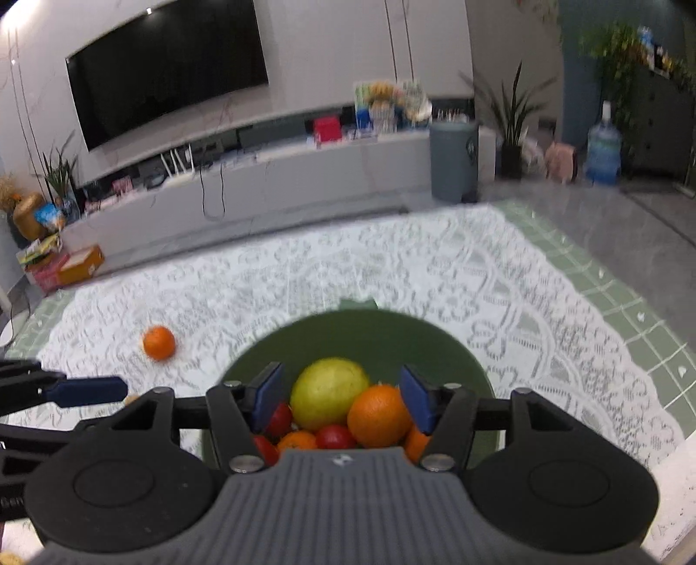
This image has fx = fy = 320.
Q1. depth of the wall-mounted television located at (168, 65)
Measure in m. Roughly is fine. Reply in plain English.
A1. The camera sees the wall-mounted television located at (168, 65) at a depth of 1.26 m.

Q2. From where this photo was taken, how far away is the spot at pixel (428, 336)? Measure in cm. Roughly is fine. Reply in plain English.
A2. The camera is separated from the spot at pixel (428, 336) by 24 cm.

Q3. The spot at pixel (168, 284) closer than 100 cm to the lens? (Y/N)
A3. Y

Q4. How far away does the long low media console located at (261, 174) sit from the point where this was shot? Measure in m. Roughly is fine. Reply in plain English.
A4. The estimated depth of the long low media console located at (261, 174) from the camera is 1.57 m.

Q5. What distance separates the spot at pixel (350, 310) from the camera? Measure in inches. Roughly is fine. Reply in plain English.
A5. In this image, the depth of the spot at pixel (350, 310) is roughly 10 in.

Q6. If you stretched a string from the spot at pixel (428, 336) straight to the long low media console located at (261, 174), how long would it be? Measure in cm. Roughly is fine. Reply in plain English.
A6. Measured in 3D, the distance from the spot at pixel (428, 336) to the long low media console located at (261, 174) is 156 cm.

